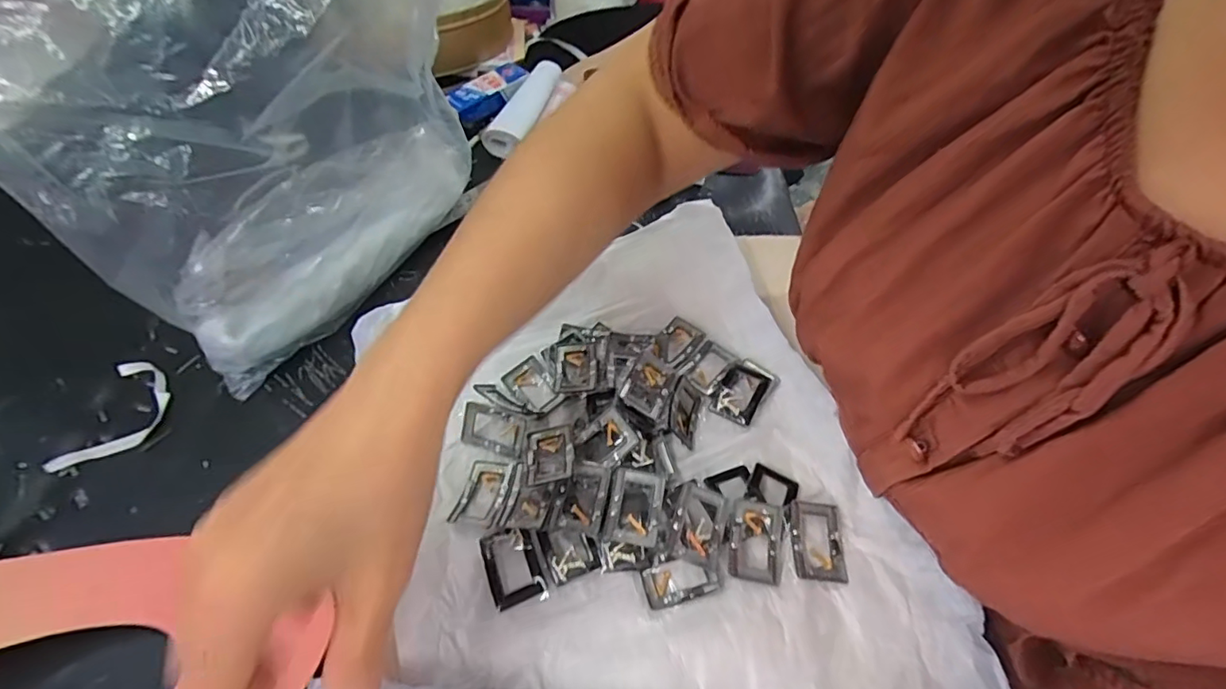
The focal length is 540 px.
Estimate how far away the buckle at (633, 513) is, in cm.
30.3
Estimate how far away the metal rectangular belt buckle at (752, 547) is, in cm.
30.1
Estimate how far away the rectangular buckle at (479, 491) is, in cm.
31.8
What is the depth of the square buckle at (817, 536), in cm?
30.3
